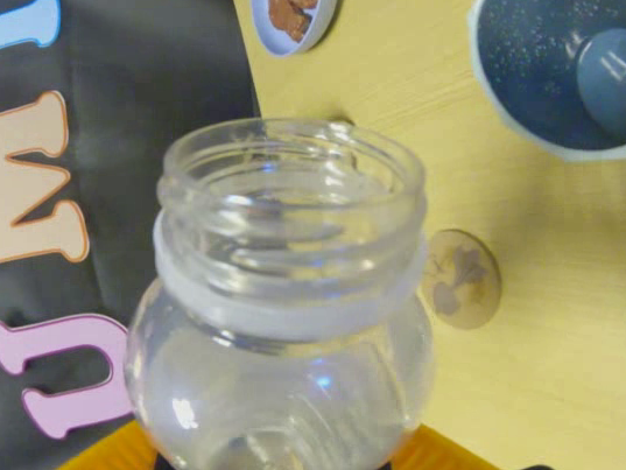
Operator: Now find how far the small round coaster near (x=461, y=279) is from point (x=176, y=414). Answer in inches. Return JSON.
Robot: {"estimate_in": 10.1}
Operator: I want to know how far point (x=394, y=0) is from the camera. Answer in inches. Return JSON.
Robot: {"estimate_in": 10.5}
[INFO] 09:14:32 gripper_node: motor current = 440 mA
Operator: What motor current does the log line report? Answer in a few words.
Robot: 440 mA
Operator: Is point (x=438, y=161) farther from the camera than point (x=533, y=148), or is it the other way around? Return JSON.
Robot: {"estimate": "point (x=438, y=161)"}
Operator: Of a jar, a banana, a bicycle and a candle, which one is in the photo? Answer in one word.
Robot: Jar
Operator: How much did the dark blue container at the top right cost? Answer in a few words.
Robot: Can't tell from the photo.
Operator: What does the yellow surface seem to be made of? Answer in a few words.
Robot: Wood, or something wood-like.
Operator: Need depth of the small round coaster near (x=461, y=279) from the camera. Answer in inches. Return JSON.
Robot: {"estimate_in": 11.2}
